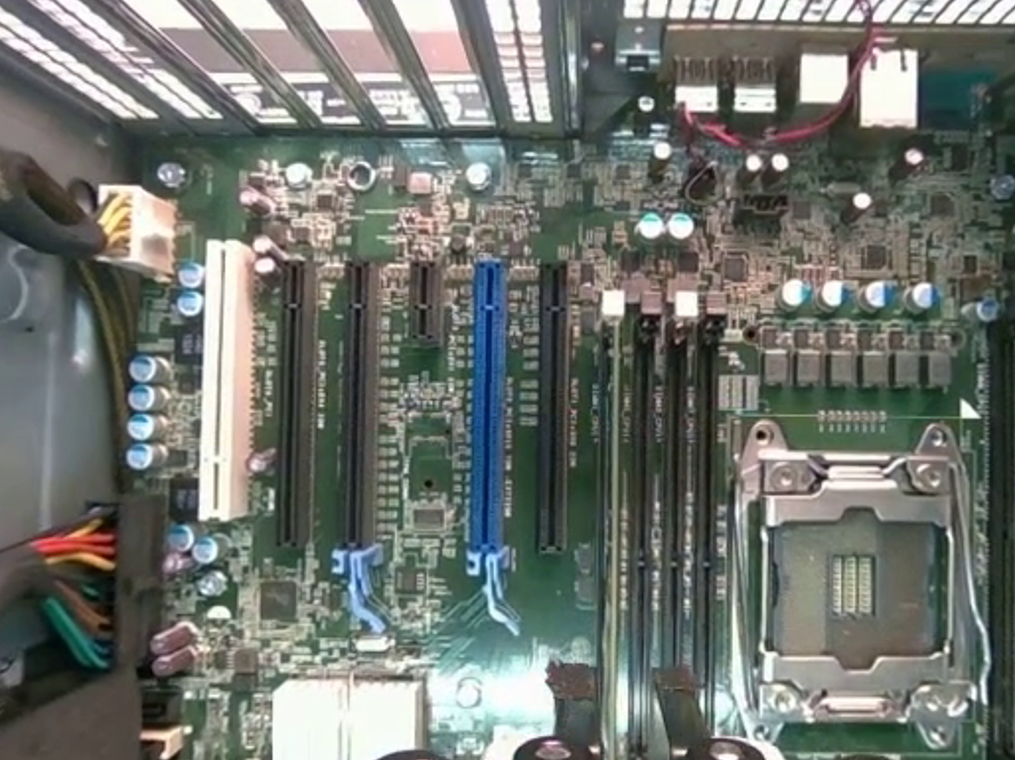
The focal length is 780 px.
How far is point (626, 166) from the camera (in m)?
0.252
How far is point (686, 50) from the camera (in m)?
0.231
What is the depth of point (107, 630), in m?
0.225
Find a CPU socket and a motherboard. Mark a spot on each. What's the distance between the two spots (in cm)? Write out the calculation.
CPU socket: pixel (867, 628), depth: about 24.5 cm
Motherboard: pixel (498, 417), depth: about 24.3 cm
Offset across the image: about 13.4 cm
Depth offset = 24.5 - 24.3 = 0.2 cm
Distance = sqrt(offset across the image^2 + depth offset^2) = sqrt(13.4^2 + 0.2^2) = 13.4 cm
